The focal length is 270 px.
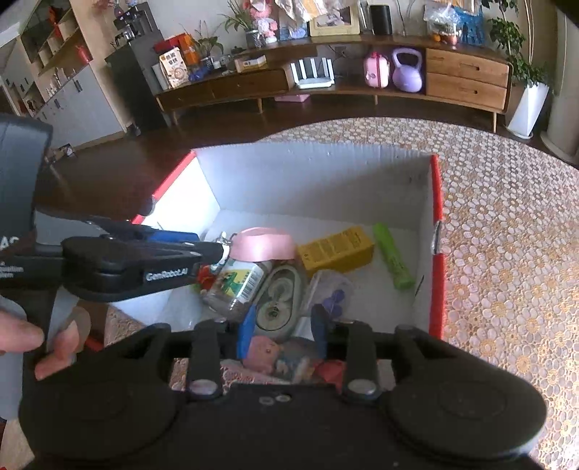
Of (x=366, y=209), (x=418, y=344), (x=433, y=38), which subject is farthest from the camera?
(x=433, y=38)

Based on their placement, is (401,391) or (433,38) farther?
(433,38)

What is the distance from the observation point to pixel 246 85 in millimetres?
1535

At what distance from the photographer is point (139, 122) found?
210.3 cm

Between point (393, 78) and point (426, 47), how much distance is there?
0.945ft

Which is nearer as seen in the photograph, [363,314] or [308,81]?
[363,314]

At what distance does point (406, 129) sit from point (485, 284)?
1.056 feet

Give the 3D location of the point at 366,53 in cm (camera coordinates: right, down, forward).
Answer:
(52.8, -125.8, 136.2)

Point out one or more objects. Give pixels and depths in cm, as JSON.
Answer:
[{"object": "desk", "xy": [507, 253], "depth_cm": 23.7}, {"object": "printed label", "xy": [235, 285], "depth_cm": 24.5}, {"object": "small pink doll", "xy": [267, 353], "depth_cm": 22.4}]

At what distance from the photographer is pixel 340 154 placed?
9.76 inches

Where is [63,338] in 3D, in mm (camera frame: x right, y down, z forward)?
(-142, 59, 122)

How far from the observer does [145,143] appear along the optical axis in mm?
1999

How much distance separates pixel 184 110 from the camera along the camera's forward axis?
206.7 centimetres

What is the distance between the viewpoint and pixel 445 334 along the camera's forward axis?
208 mm

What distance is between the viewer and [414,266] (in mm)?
253

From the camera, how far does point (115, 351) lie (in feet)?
0.214

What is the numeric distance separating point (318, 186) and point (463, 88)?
142.6 cm

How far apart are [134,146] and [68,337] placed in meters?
2.469
